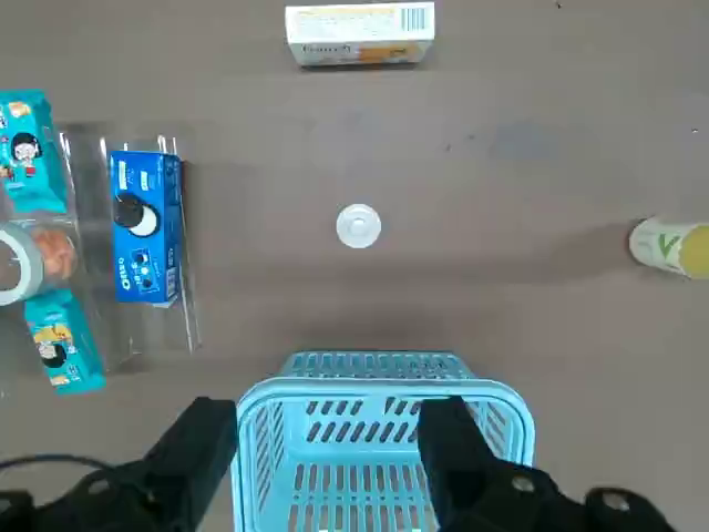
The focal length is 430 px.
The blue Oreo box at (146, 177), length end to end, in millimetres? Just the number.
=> 172
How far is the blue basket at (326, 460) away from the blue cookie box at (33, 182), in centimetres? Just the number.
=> 51.0
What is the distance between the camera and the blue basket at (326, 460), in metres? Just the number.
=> 0.634
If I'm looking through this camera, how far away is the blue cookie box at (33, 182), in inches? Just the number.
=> 17.2
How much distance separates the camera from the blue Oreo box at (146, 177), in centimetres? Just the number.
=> 47.8
